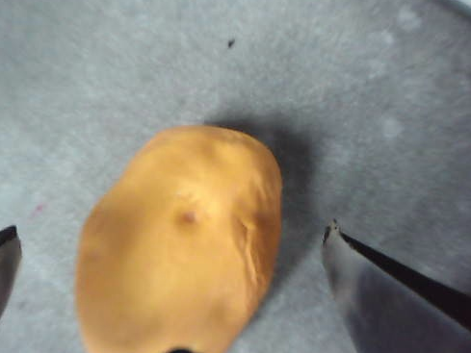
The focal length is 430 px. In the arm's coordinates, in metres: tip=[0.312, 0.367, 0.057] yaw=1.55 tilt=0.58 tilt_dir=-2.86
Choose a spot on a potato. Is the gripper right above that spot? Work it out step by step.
Potato: at (180, 247)
Where the gripper would land: (173, 238)
Gap right in the picture ≈ 0.004 m
Gap up in the picture ≈ -0.002 m
Picture right, in the arm's axes = (cos(yaw), sin(yaw)) = (cos(1.55), sin(1.55)) = (0.021, 1.000)
Picture up, in the arm's axes = (-sin(yaw), cos(yaw)) = (-1.000, 0.021)
Move = gap right × picture right + gap up × picture up = 0.004 × (0.021, 1.000) + (-0.002) × (-1.000, 0.021) = (0.002, 0.004) m
Target = tip + move = (0.312, 0.367) + (0.002, 0.004) = (0.314, 0.371) m
Length of the move = √(0.002² + 0.004²) = 0.004 m
Lined up (within 0.02 m)? 0.004 < 0.02, so yes
